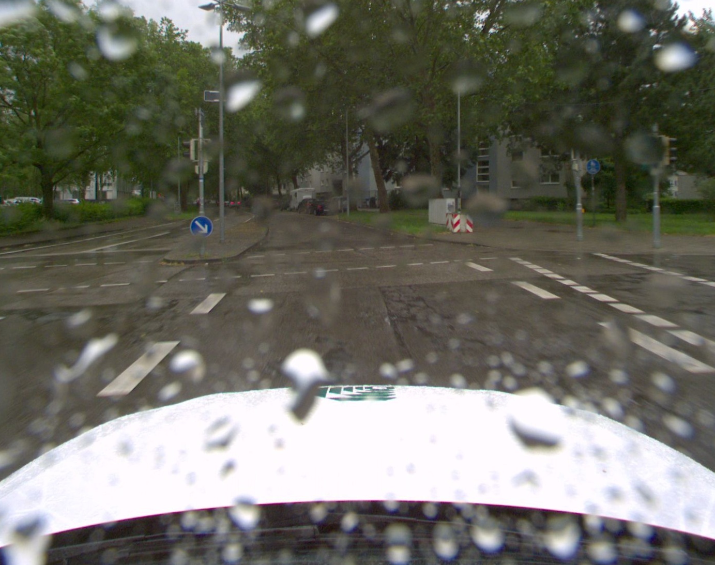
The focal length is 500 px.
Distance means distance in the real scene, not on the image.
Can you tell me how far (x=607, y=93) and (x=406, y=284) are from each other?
1741 cm

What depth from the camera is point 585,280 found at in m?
8.92

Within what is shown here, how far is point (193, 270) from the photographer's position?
11.2 meters

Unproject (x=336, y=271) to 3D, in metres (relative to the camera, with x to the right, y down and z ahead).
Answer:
(-0.44, -0.28, 10.63)

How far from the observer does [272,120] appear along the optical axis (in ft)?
137

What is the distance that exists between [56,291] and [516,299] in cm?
784

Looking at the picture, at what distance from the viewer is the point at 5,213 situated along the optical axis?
22138 mm

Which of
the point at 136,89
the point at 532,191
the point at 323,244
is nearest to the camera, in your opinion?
the point at 323,244

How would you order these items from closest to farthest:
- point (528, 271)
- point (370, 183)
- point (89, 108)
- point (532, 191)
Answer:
1. point (528, 271)
2. point (89, 108)
3. point (532, 191)
4. point (370, 183)

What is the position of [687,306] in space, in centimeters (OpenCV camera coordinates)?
(431, 27, 679)

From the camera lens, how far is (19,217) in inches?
922

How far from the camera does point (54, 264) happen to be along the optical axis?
12693mm

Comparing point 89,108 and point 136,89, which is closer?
point 89,108

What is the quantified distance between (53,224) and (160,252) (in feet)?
57.5

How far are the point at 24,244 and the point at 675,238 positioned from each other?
79.3ft

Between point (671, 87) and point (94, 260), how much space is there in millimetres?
19327

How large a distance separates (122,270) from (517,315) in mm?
8939

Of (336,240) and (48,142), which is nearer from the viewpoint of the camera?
(336,240)

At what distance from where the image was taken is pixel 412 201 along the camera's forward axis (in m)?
48.4

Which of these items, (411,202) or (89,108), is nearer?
(89,108)

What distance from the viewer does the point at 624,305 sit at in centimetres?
689

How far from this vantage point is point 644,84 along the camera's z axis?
17.7 meters

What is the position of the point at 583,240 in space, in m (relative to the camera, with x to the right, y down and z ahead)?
(7.14, -1.38, 15.97)
